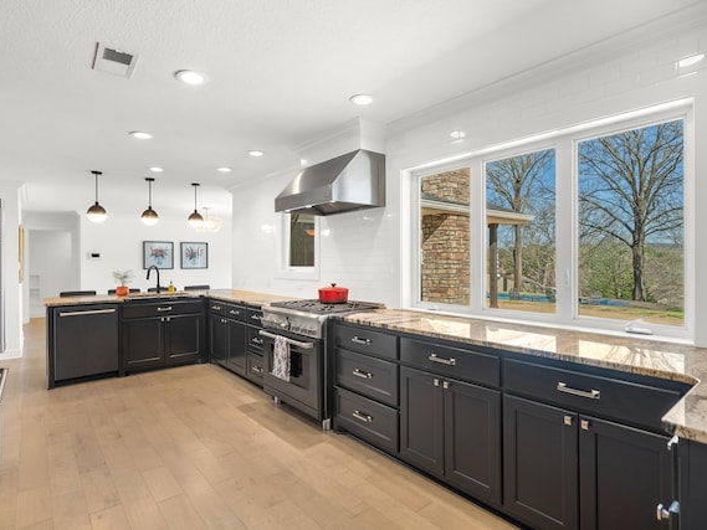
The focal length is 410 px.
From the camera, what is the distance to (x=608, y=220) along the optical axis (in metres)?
2.52

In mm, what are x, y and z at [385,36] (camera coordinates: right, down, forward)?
(173, -1235, 2220)

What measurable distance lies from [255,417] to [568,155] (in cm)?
312

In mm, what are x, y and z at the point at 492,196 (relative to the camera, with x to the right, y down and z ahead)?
(1055, -518, 3140)

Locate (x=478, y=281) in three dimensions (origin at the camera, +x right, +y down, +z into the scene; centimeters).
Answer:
(95, 12, 315)

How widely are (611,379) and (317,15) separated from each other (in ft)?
7.01

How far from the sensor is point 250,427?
330cm

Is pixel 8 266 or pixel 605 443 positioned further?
pixel 8 266

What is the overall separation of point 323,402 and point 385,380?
28.0 inches

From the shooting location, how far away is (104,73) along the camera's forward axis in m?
2.58

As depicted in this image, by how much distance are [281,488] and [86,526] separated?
3.29ft

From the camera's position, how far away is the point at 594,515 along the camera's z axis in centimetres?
177

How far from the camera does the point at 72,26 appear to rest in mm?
2051

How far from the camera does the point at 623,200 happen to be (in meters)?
2.47

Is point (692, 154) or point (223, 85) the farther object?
point (223, 85)

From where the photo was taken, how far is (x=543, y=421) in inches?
76.4

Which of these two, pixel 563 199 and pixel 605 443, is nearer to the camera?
pixel 605 443

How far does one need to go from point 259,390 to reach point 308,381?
4.02 feet

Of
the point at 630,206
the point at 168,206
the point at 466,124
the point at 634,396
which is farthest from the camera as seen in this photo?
the point at 168,206

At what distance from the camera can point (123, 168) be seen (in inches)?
203

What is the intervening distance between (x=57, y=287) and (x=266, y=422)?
10.1 m

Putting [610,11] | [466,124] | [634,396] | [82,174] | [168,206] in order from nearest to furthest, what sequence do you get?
[634,396], [610,11], [466,124], [82,174], [168,206]

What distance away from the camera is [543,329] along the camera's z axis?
2569mm
